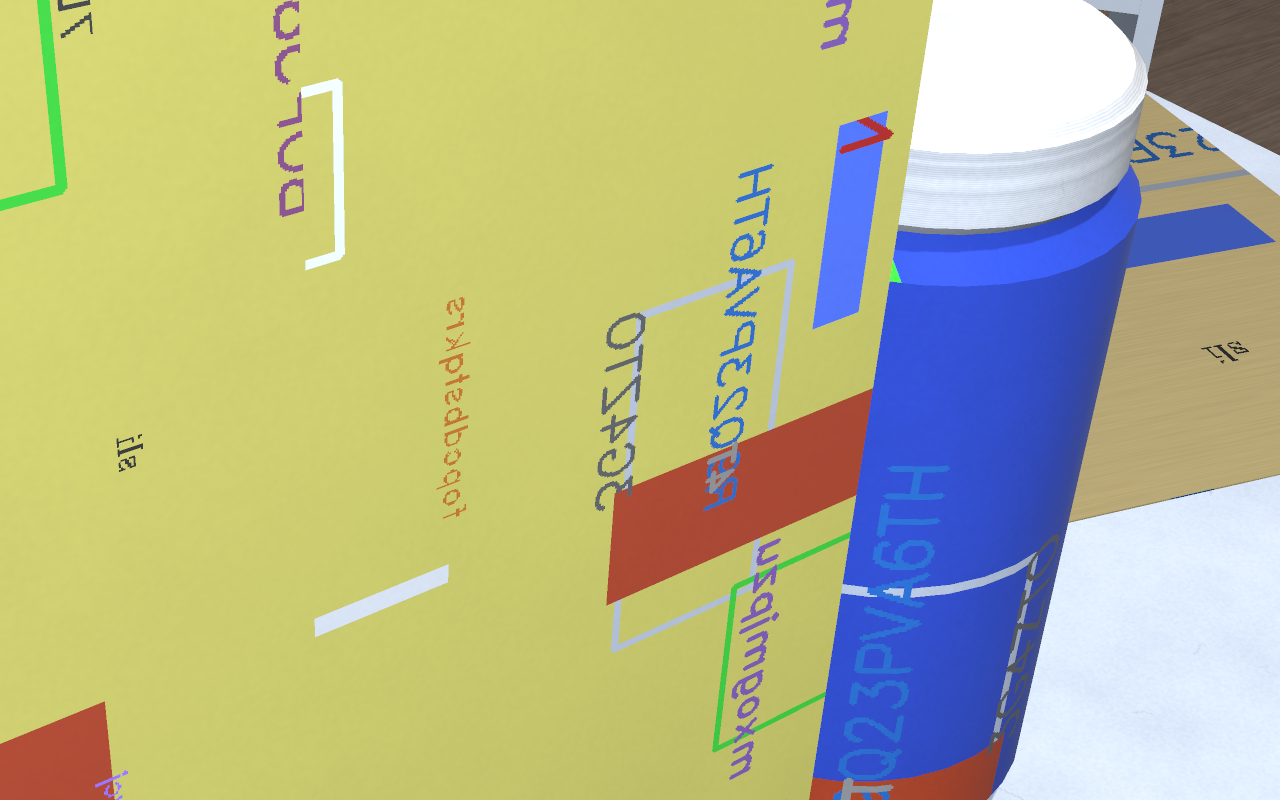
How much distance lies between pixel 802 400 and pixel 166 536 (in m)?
0.075

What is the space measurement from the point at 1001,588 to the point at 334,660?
0.457 feet

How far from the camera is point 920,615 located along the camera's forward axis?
0.309 m

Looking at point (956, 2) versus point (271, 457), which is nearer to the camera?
point (271, 457)

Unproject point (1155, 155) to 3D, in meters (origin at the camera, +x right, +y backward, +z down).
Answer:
(0.133, -0.552, -0.063)

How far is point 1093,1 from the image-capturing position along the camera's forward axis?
162.7cm

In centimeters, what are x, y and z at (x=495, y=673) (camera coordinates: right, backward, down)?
(-1.5, -21.7, 2.8)

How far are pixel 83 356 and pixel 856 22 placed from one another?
0.080 m

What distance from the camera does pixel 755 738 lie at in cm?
25.4

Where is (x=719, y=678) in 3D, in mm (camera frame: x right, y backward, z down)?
(9, -243, 32)

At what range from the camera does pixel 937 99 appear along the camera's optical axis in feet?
0.908

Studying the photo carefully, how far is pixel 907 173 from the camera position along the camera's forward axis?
0.271m

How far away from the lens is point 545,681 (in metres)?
0.223

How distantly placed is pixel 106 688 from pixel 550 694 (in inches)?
2.15

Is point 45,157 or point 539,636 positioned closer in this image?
point 45,157

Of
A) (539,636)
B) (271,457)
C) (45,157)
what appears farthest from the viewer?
(539,636)

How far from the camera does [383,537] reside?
19.7 centimetres

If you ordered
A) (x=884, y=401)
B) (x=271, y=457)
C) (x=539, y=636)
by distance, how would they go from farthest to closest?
(x=884, y=401)
(x=539, y=636)
(x=271, y=457)

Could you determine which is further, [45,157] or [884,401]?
[884,401]

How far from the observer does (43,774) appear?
18.5cm

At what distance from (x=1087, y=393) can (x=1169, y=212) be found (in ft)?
0.775

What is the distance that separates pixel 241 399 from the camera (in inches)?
7.00

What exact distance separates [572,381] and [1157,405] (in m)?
0.278
